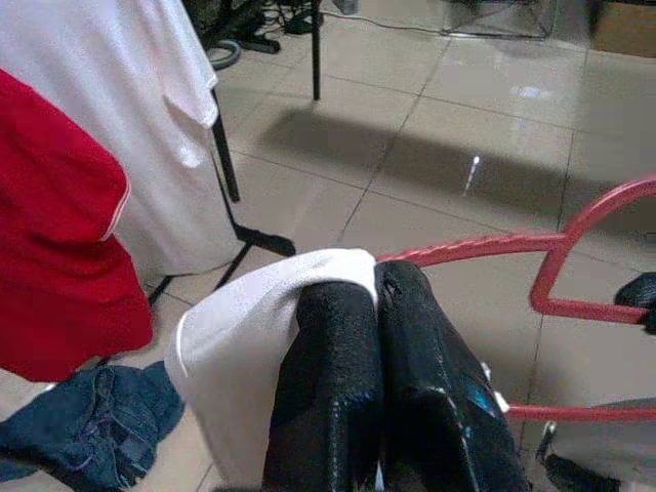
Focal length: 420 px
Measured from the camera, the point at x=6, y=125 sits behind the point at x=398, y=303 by 37.0 cm.
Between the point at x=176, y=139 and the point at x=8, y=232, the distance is 30.4 cm.
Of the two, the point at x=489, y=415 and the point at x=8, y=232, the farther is the point at x=8, y=232.
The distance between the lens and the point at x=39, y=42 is 57.0 cm.
